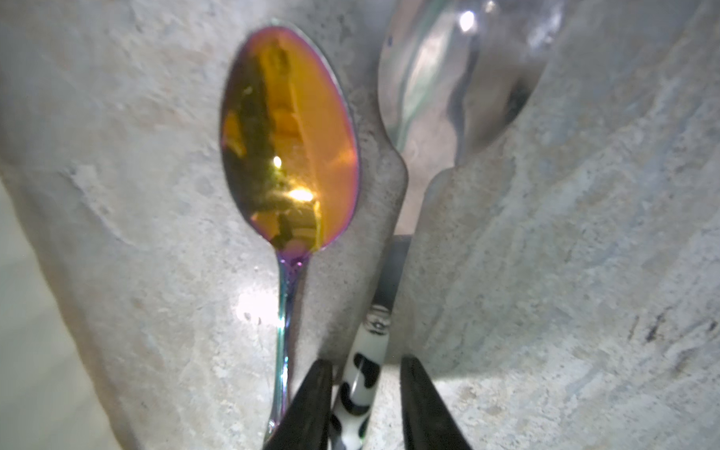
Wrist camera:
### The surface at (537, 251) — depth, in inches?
3.3 inches

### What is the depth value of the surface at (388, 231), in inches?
3.1 inches

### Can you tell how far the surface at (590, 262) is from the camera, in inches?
3.3 inches

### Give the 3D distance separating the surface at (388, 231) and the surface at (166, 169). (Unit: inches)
2.6 inches

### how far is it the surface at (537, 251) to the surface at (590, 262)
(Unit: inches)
0.7 inches

